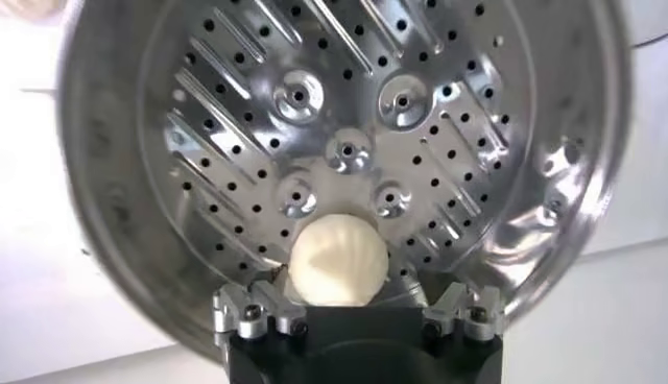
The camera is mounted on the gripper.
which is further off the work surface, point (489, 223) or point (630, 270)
point (489, 223)
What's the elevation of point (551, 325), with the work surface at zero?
~0.101 meters
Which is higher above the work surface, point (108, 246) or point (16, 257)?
point (108, 246)
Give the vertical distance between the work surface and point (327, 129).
~0.142 meters
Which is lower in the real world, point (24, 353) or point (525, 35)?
point (24, 353)
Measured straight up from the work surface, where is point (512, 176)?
~0.150 meters
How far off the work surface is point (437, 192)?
~0.146 meters
